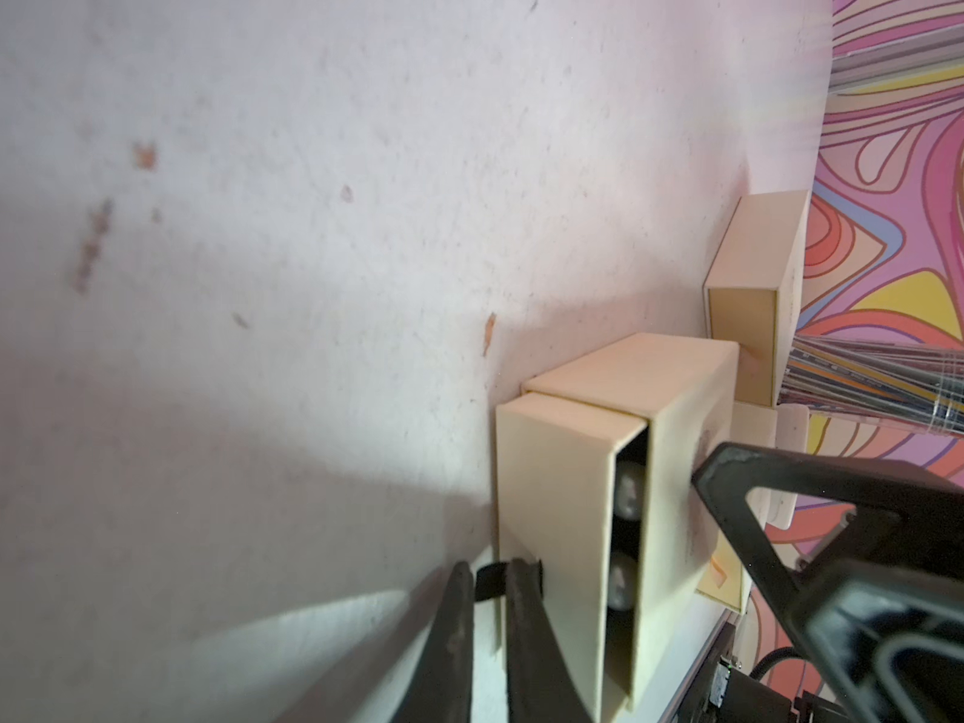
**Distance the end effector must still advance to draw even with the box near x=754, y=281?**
Around 14.6 cm to go.

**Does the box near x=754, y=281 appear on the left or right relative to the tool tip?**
My answer: right.

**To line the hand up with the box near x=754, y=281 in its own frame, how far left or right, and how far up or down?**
The gripper should go 14.3 cm to the right and 2.5 cm up.

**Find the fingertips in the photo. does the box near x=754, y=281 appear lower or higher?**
In the photo, the box near x=754, y=281 appears higher than the fingertips.

